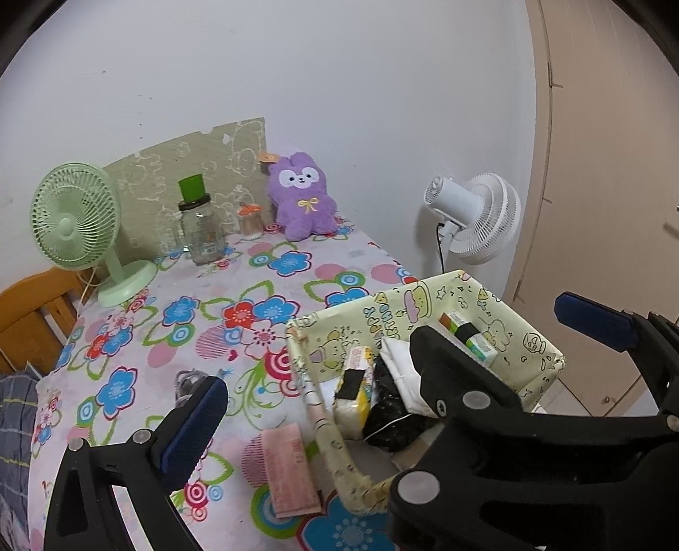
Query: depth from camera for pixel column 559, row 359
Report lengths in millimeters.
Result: 162 millimeters
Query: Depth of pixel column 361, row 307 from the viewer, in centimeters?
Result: 24.1 centimeters
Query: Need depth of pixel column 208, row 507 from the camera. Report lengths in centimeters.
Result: 15.7 centimeters
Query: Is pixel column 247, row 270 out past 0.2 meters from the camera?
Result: Yes
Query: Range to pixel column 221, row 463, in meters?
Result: 0.200 meters
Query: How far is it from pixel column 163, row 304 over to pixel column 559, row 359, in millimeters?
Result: 574 millimeters
